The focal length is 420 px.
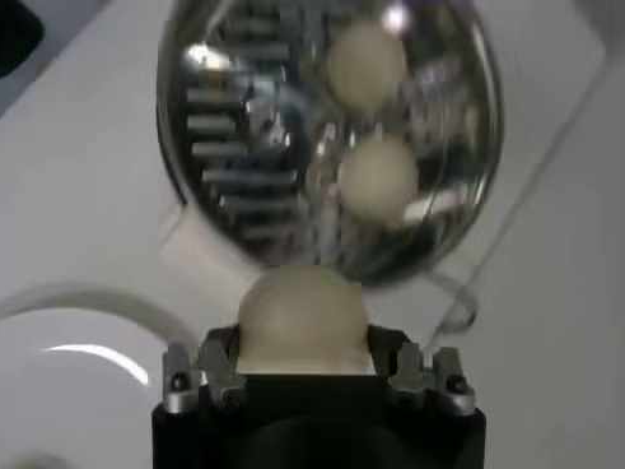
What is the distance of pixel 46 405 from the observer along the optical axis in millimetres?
435

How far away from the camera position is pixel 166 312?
0.48m

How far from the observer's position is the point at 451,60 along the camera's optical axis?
15.99 inches

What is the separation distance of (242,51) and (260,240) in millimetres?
169

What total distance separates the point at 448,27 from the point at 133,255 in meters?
0.40

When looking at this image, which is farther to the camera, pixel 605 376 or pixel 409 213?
pixel 605 376

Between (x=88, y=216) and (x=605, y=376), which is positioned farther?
(x=605, y=376)

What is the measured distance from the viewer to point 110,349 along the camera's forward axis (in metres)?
0.45

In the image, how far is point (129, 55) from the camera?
0.47 m

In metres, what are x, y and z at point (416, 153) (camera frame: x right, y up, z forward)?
(0.104, 0.081, 0.428)

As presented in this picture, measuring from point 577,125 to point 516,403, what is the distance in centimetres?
45.2

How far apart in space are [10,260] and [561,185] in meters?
0.73

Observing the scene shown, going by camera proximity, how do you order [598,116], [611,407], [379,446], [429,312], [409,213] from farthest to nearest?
[598,116], [429,312], [611,407], [409,213], [379,446]

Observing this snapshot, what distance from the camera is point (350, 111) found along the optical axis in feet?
1.32

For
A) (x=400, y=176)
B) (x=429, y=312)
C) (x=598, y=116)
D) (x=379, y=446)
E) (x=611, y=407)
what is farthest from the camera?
(x=598, y=116)

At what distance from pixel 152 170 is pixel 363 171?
255 millimetres

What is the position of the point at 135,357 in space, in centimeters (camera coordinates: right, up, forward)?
(-20.1, -13.9, 45.7)

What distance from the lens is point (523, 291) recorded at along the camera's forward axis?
0.57 metres

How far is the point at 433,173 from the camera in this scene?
412mm

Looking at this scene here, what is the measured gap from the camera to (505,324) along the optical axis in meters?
0.56

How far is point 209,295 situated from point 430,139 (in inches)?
12.08

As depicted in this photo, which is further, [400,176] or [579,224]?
[579,224]

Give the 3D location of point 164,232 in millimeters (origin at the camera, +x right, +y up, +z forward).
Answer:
(-175, 2, 482)
